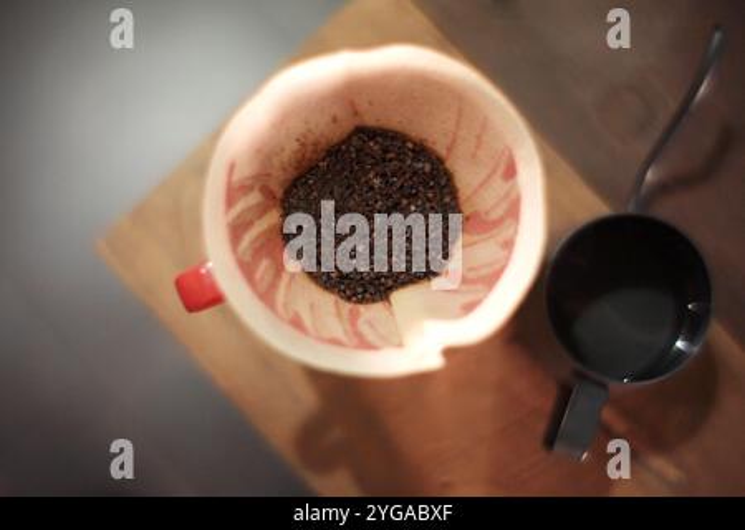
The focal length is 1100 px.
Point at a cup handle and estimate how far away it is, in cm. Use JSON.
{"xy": [580, 418], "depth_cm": 44.1}
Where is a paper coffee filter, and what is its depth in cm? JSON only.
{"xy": [325, 123], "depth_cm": 41.8}
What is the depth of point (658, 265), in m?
0.454
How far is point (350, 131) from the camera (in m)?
0.430
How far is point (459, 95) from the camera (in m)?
0.389
